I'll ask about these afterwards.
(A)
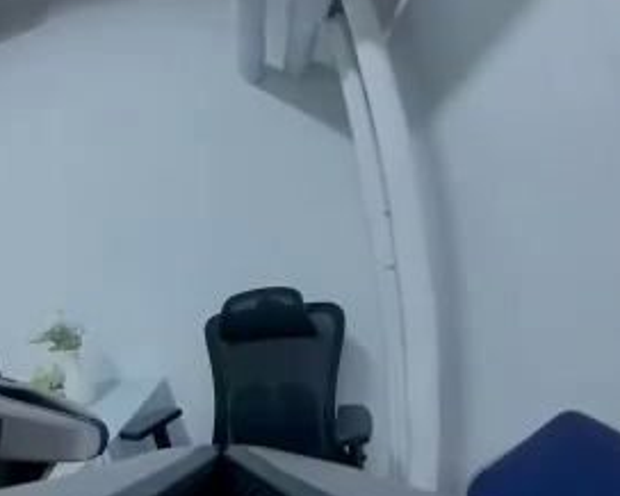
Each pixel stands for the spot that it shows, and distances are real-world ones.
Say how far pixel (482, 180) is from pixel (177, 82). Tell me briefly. The distance of pixel (482, 180) from pixel (177, 82) is about 1.28 metres.
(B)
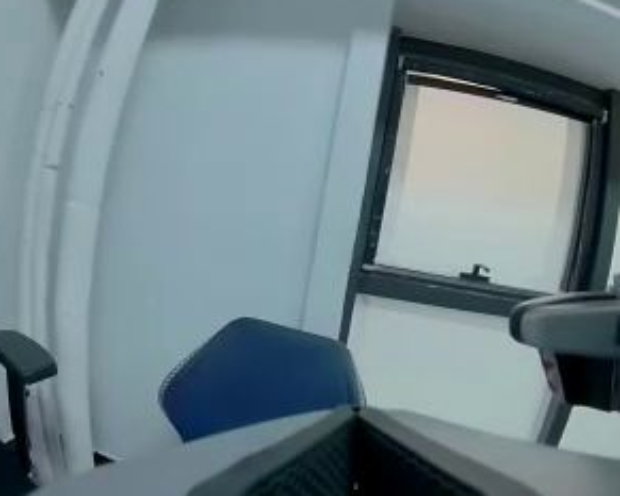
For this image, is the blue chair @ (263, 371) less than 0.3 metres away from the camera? No.
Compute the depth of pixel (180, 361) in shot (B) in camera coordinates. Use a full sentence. From where the picture was taken, pixel (180, 361) in shot (B) is about 0.92 metres away.
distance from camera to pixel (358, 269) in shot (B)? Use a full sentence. Looking through the camera, pixel (358, 269) in shot (B) is about 1.08 metres away.
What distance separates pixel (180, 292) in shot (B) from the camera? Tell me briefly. Pixel (180, 292) in shot (B) sits 0.91 metres from the camera.
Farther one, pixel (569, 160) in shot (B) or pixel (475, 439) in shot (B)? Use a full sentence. Measured from the camera, the farther of pixel (569, 160) in shot (B) and pixel (475, 439) in shot (B) is pixel (569, 160) in shot (B).
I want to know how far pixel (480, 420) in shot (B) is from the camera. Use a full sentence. The distance from the camera to pixel (480, 420) in shot (B) is 1.08 metres.
